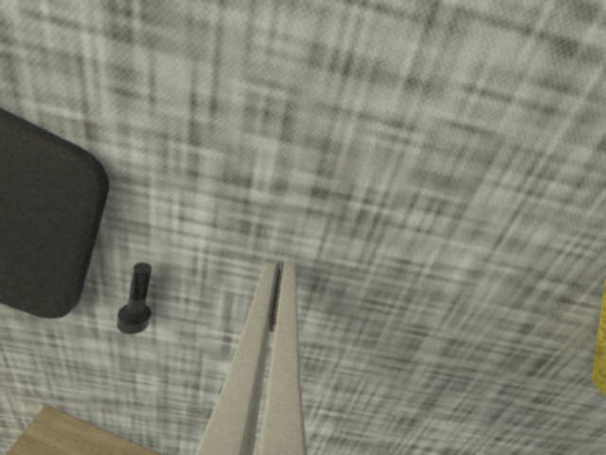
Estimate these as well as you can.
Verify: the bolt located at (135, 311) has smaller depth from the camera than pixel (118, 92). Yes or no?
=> No
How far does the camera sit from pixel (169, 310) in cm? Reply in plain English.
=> In this image, the depth of pixel (169, 310) is roughly 11.8 cm.
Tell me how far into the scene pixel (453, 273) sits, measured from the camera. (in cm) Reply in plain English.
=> From the look of it, pixel (453, 273) is 10.6 cm from the camera.
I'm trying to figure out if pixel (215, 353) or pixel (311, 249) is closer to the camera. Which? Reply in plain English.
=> Of the two, pixel (215, 353) and pixel (311, 249), the one nearest the camera is pixel (311, 249).
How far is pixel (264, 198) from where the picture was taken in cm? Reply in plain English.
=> The distance from the camera to pixel (264, 198) is 9.5 cm.
